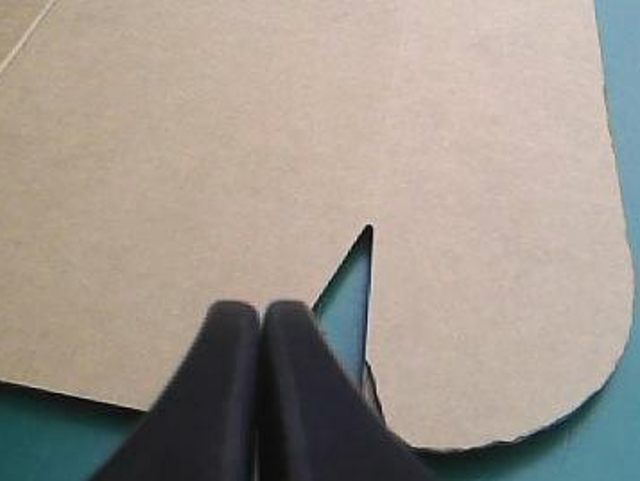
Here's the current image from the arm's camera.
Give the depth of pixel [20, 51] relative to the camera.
41.4 centimeters from the camera.
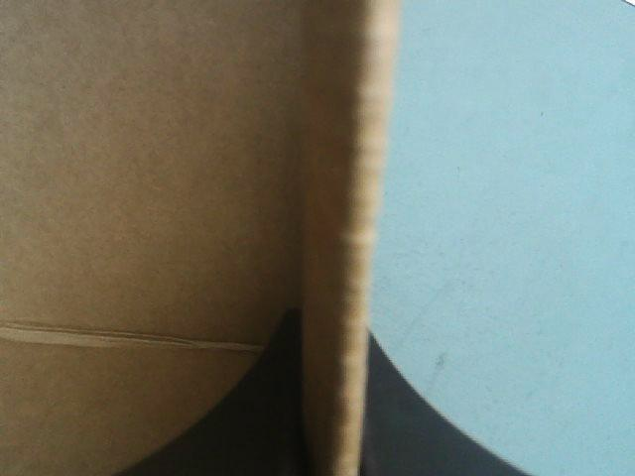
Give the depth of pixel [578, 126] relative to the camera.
40.2 centimeters from the camera.
